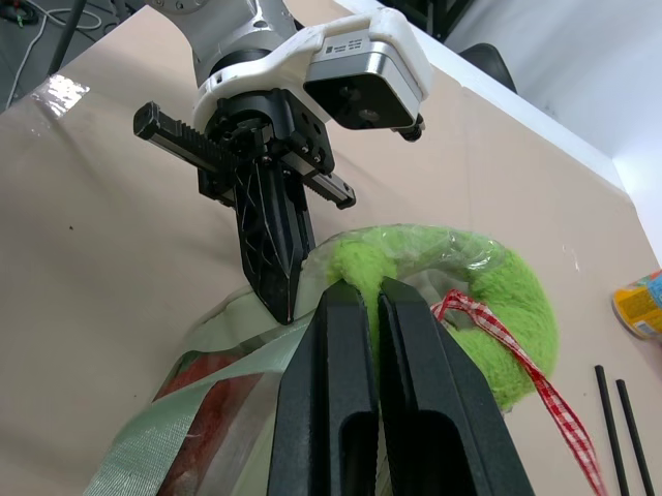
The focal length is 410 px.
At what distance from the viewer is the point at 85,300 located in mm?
214

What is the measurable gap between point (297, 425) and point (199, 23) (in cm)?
21.2

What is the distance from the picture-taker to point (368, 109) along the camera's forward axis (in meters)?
0.16

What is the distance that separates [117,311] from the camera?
0.22m

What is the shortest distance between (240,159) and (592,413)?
375 millimetres

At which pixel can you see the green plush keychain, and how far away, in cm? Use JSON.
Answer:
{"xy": [497, 311], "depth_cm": 10.8}

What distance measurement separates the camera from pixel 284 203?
0.538 ft

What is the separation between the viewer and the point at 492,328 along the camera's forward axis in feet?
0.33

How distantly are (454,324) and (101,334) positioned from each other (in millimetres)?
182

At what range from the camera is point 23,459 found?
16.9 centimetres

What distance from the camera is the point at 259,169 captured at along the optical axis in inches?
6.55

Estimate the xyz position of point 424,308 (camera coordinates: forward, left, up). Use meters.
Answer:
(0.081, -0.020, -0.012)

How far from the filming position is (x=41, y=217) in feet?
0.75

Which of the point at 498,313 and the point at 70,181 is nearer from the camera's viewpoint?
the point at 498,313

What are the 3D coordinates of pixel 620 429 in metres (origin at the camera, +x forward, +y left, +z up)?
(0.362, -0.263, -0.163)

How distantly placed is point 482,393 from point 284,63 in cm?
14.6

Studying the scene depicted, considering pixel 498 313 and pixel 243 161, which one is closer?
pixel 498 313

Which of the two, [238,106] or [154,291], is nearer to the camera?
[238,106]
